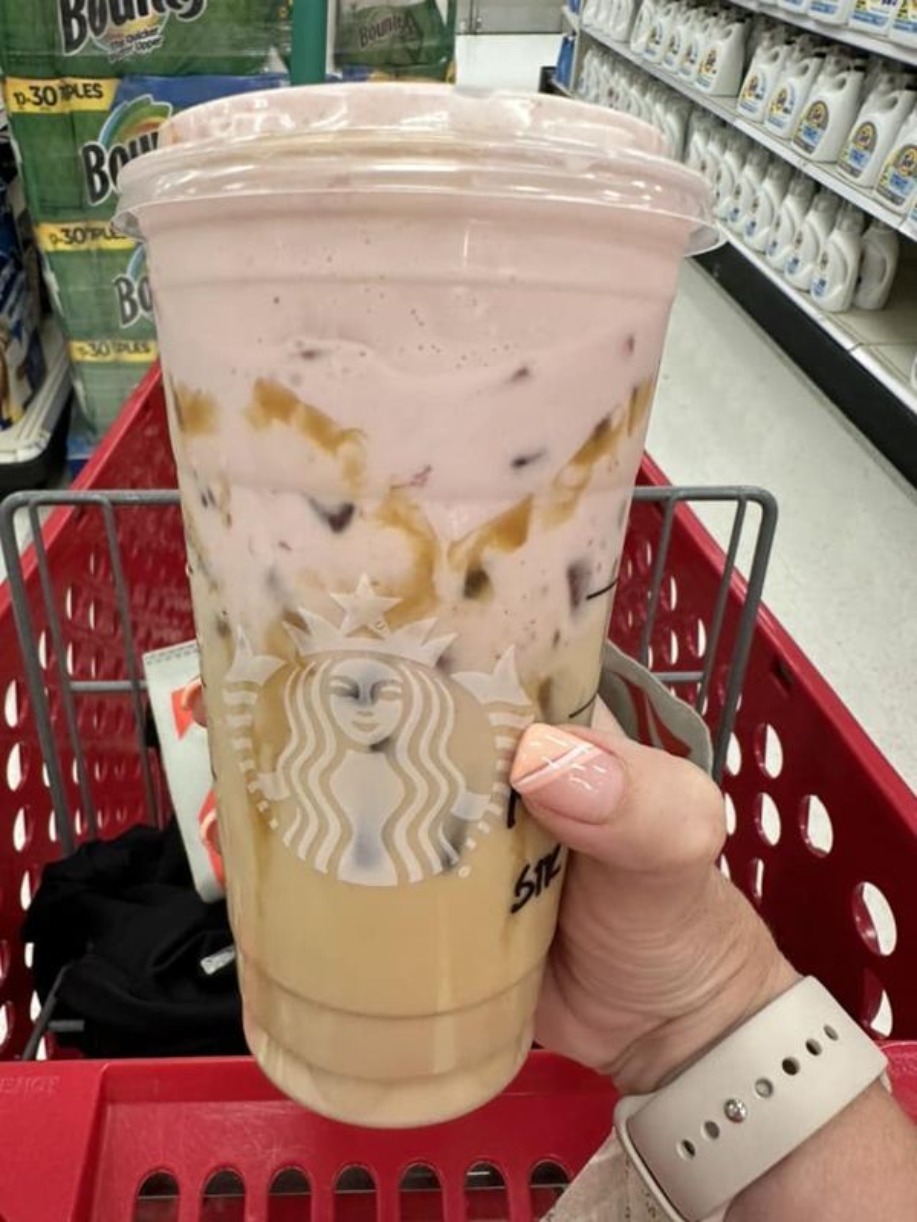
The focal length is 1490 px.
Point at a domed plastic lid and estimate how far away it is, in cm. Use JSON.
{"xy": [414, 151], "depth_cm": 24.1}
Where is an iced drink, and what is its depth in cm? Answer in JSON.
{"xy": [404, 536], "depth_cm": 25.6}
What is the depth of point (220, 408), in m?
0.259
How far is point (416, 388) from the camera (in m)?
0.248
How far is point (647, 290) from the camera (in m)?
0.261
